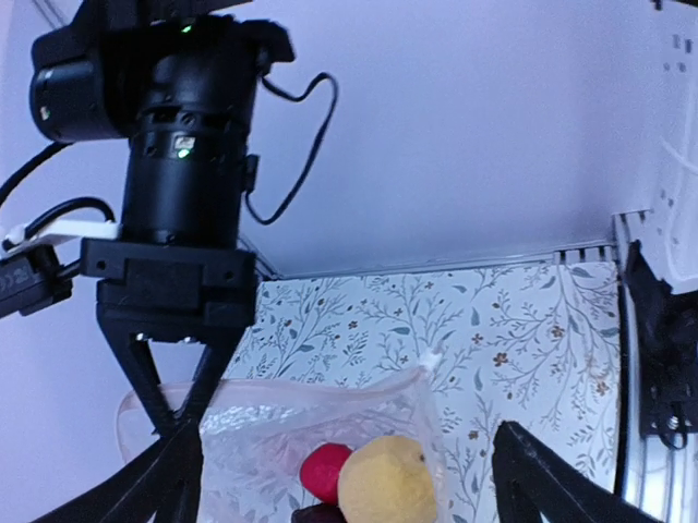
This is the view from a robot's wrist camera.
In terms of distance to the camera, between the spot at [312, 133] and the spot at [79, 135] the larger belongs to the spot at [312, 133].
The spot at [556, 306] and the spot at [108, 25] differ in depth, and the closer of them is the spot at [108, 25].
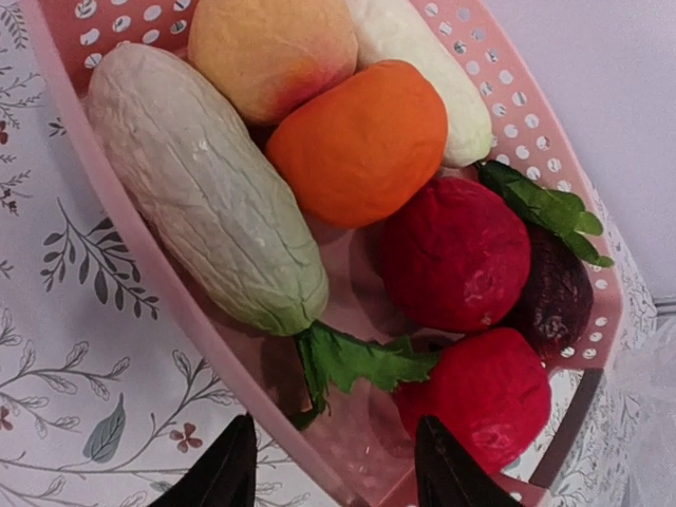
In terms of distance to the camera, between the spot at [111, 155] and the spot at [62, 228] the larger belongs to the spot at [62, 228].
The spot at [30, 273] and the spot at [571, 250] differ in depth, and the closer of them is the spot at [30, 273].
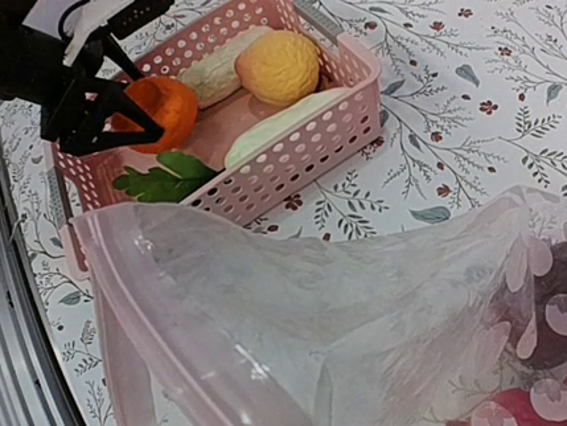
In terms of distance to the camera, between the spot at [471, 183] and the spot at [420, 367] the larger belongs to the spot at [471, 183].
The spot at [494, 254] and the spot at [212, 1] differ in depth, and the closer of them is the spot at [494, 254].
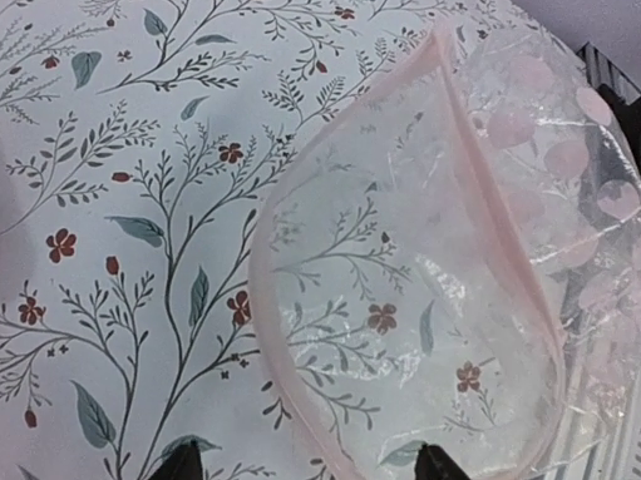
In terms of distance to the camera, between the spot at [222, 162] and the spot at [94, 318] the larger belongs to the spot at [222, 162].
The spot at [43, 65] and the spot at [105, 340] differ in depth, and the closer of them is the spot at [105, 340].
